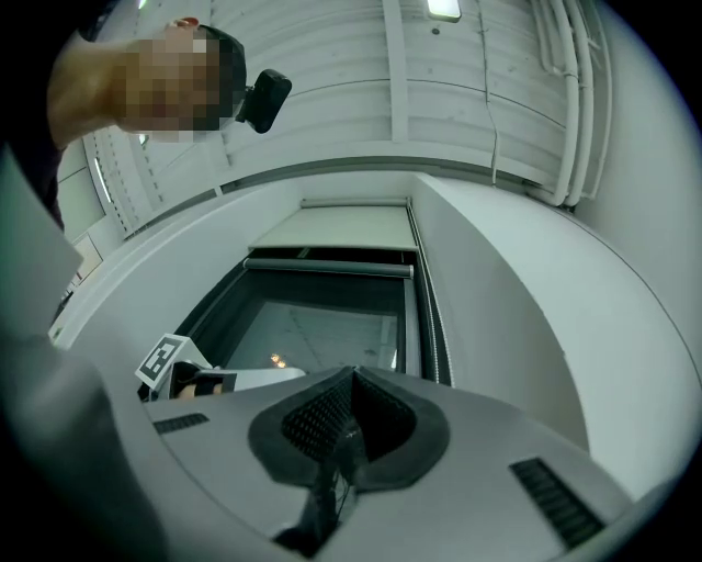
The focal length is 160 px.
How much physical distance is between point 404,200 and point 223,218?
3.444ft

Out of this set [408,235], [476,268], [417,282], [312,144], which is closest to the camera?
[476,268]

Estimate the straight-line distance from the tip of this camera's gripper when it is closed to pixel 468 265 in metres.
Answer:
0.265

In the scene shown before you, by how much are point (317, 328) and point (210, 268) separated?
518 millimetres

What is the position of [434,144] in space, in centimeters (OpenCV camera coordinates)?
(55.7, -95.8, 88.0)

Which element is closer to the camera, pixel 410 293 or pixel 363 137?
pixel 410 293

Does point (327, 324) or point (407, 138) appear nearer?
point (327, 324)

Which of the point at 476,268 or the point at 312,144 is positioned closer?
the point at 476,268

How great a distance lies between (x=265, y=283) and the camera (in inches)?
23.12

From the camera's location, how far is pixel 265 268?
642 mm

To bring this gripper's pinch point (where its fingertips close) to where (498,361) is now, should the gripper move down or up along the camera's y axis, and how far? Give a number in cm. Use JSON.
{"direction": "down", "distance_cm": 3.9}

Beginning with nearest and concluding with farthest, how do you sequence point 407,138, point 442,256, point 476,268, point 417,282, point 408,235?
1. point 476,268
2. point 442,256
3. point 417,282
4. point 408,235
5. point 407,138

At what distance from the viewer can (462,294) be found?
275mm

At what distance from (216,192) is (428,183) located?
216.5 centimetres

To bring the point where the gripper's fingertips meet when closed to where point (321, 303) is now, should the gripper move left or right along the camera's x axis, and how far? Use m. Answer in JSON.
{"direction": "left", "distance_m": 0.092}

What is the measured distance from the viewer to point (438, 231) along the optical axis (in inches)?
17.36

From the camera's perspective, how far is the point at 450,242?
34.6 cm

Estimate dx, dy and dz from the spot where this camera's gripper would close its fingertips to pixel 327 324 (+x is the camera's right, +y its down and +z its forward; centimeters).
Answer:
(-6.6, 6.0, 33.4)

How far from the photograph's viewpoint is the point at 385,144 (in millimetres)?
957

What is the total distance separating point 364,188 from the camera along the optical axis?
3.559ft

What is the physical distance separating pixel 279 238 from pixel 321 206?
534 mm

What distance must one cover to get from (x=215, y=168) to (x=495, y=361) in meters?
2.503

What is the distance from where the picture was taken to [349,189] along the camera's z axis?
111.0cm

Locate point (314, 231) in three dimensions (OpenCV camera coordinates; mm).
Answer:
(-205, -267, 818)

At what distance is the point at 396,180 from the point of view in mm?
1009

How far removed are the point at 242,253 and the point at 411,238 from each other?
78.3 cm

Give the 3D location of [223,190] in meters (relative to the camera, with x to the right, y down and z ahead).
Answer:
(-1.495, -1.059, 1.457)
